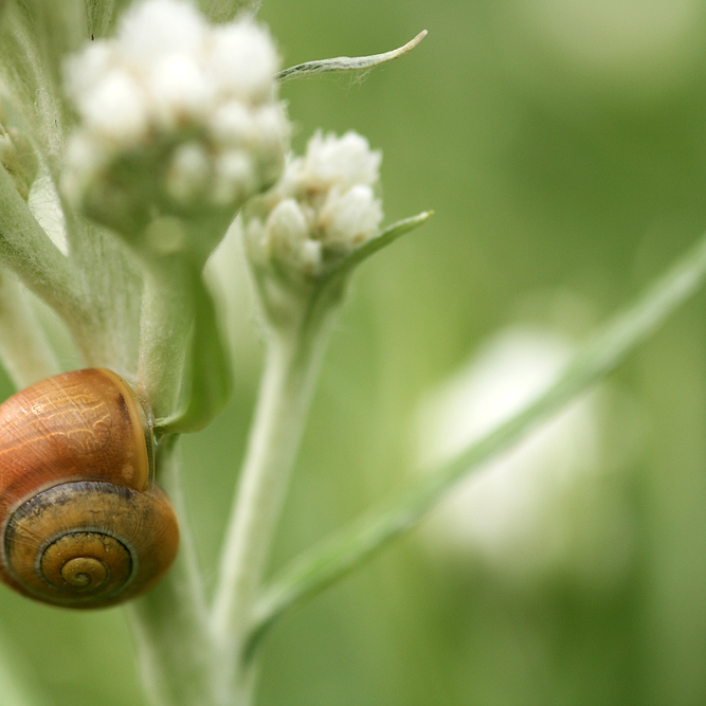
1. I need the actual distance from the plant stem at (263, 480) to the brown shell at (69, 493), not the on-screen one.
[a] 26 mm [b] 9 mm [c] 15 mm
[a] 26 mm
2. Can you tell me whether the plant stem at (263, 480) or the brown shell at (69, 493) is closer to the camera?
[a] the plant stem [b] the brown shell
[b] the brown shell
